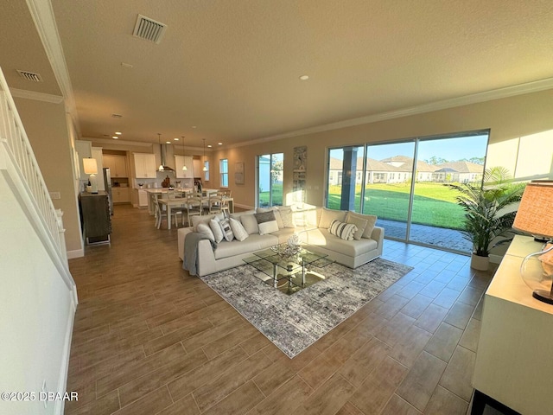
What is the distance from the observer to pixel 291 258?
325 cm

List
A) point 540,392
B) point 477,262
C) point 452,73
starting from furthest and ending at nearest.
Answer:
point 477,262 → point 452,73 → point 540,392

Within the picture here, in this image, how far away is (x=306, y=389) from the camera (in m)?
1.66

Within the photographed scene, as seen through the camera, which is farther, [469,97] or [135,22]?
[469,97]

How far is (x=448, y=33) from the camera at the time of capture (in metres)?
2.24

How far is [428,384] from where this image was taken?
1727mm

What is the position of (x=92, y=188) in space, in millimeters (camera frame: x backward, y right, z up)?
(-5164, -4217, 444)

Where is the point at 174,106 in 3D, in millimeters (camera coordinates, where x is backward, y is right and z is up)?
(-4711, -2135, 2099)

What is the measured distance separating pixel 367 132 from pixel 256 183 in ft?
16.2

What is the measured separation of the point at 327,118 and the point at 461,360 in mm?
5201

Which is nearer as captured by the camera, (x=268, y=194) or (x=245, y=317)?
(x=245, y=317)

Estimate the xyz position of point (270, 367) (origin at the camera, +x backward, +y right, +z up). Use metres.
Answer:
(-1.85, -0.05, -1.31)

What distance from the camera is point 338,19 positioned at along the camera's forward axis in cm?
206

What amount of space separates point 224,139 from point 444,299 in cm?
848

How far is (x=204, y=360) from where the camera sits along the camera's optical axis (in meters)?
1.92

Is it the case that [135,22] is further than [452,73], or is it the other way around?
[452,73]

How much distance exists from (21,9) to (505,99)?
6.09 metres

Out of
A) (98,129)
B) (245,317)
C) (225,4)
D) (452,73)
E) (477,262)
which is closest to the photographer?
(225,4)

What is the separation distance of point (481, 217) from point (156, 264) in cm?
545

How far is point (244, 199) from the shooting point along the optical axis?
32.9ft

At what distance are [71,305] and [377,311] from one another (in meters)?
3.38

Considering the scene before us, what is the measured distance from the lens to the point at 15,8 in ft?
5.65

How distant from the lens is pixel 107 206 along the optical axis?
4730mm
